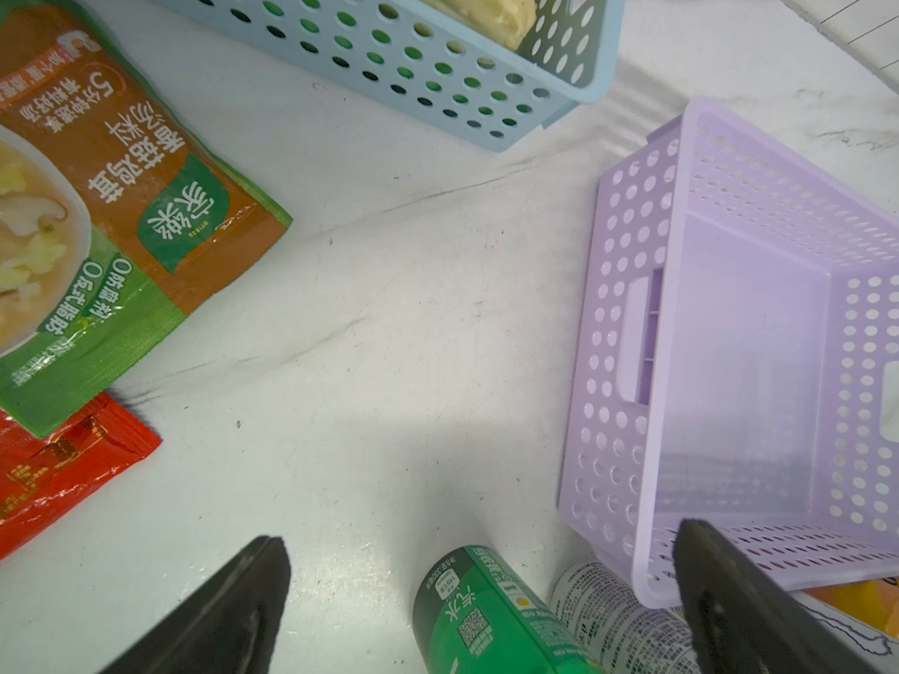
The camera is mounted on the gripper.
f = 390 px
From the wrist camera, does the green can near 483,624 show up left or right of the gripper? right
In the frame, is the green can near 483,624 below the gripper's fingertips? yes
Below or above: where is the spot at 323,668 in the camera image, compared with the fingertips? below
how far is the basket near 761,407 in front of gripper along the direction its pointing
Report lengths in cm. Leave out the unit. 22.9
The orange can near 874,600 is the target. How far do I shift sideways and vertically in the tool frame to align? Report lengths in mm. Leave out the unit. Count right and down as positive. [296, 199]
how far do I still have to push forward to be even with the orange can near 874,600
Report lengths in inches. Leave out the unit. 4.1
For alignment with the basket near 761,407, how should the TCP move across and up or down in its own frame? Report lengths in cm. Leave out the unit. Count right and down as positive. [27.9, 13.5]
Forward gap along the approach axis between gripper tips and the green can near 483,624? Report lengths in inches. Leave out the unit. 1.6
